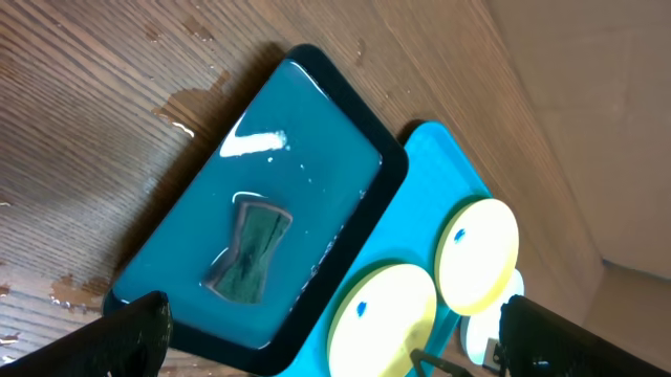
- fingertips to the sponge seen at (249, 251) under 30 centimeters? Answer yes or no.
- yes
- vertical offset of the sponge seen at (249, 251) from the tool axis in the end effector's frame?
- 11.2 centimeters down
